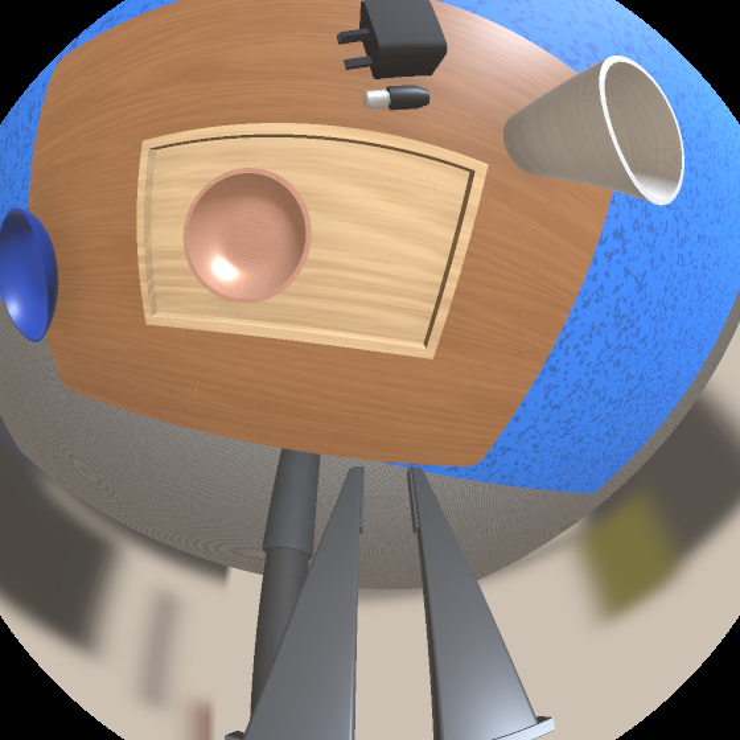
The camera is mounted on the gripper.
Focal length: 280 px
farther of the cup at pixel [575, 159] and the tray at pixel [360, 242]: the tray
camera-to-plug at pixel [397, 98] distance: 9.8 centimeters
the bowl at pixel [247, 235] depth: 14.4 centimeters
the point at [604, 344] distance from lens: 21.3 centimeters
